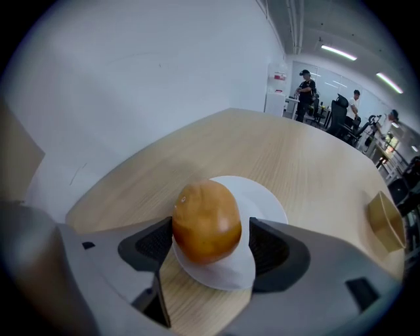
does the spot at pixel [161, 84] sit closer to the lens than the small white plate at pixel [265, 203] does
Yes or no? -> no
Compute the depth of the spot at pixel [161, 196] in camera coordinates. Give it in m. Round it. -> Roughly 0.16 metres from the viewpoint.
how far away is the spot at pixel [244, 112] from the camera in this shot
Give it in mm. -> Estimated at 516 millimetres.
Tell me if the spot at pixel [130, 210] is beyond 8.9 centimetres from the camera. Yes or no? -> yes
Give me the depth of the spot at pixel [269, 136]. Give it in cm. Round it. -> The camera is 28 centimetres from the spot at pixel [269, 136].
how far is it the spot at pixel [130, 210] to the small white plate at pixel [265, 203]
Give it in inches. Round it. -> Around 9 inches.
